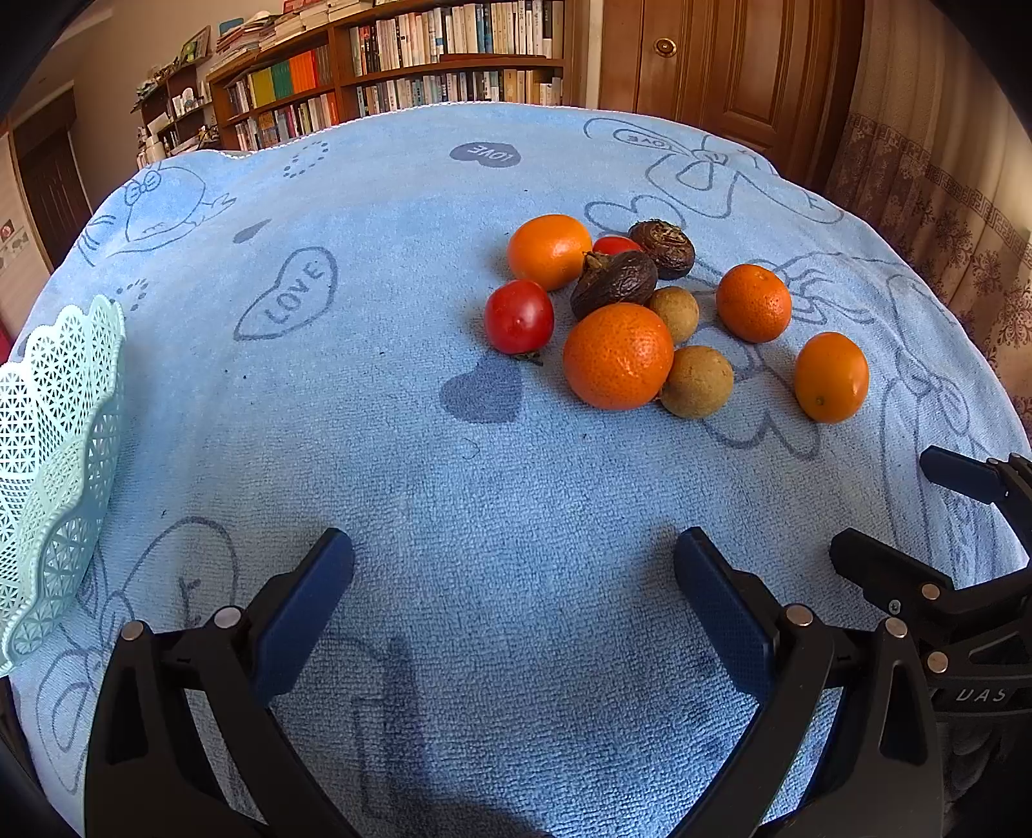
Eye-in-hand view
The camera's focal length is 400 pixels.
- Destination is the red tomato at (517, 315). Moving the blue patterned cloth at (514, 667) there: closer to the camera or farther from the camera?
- Farther
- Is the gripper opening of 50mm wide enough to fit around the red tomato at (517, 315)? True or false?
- True
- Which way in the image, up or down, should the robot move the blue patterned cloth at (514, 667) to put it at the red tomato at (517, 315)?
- Up
